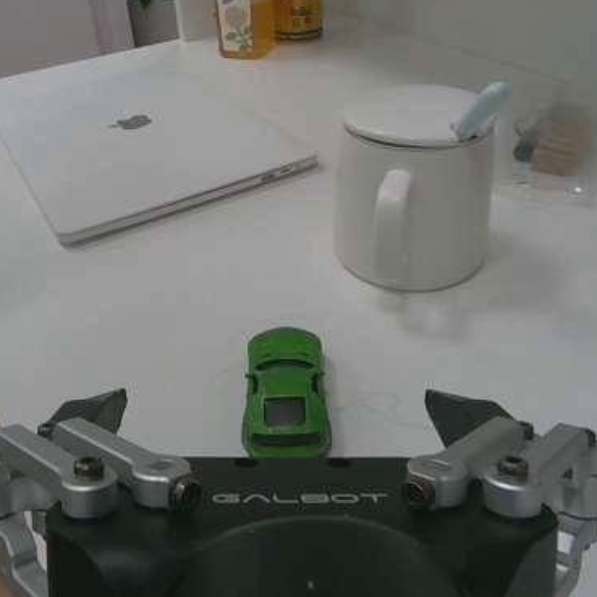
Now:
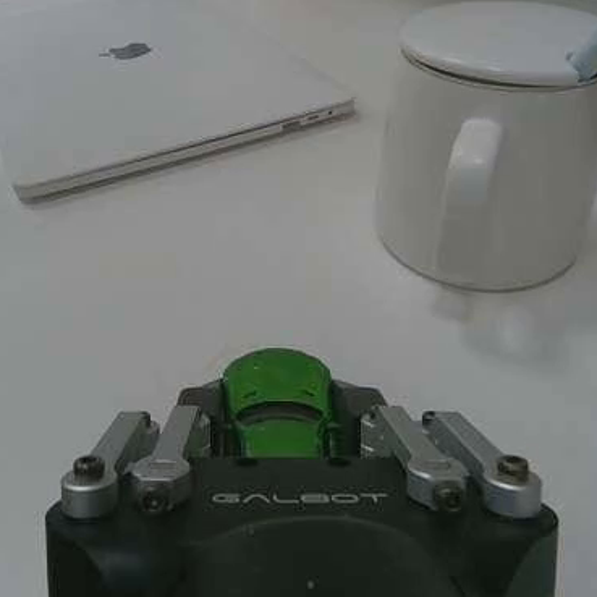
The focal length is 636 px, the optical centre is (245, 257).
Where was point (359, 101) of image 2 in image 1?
[320, 155]
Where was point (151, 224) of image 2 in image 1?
[166, 257]
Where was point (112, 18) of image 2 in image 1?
[114, 94]
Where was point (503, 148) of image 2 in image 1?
[415, 188]
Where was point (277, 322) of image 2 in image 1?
[266, 321]
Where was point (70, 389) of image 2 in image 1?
[121, 373]
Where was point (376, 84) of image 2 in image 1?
[334, 141]
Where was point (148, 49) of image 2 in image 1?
[149, 120]
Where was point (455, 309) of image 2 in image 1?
[394, 305]
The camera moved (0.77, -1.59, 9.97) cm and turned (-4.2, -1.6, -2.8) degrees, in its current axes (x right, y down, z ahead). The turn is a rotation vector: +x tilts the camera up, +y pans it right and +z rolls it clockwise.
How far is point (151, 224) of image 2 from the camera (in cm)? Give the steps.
Match in image 1: (166, 257)
Lens distortion: small
With the camera's turn undone = (166, 257) rotated by (4.2, 1.6, 2.8) degrees = (185, 207)
Shift in x = 185 − 151 = 34 px
Pixels from centre = 185 − 245 = -60 px
Depth = (focal length × move right − pixels from centre × move ahead) / shift = (636 × 0.77 − (-60) × 9.97) / 34 = (489.72 − (-598.2)) / 34 = 1087.92 / 34 = 32.0 cm
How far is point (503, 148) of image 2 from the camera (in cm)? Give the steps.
Match in image 1: (415, 188)
Lens distortion: small
With the camera's turn undone = (415, 188) rotated by (4.2, 1.6, 2.8) degrees = (440, 149)
Shift in x = 440 − 503 = -63 px
Pixels from centre = 440 − 245 = 195 px
Depth = (focal length × move right − pixels from centre × move ahead) / shift = (636 × 0.77 − 195 × 9.97) / (-63) = (489.72 − 1944.15) / (-63) = -1454.43 / (-63) = 23.1 cm
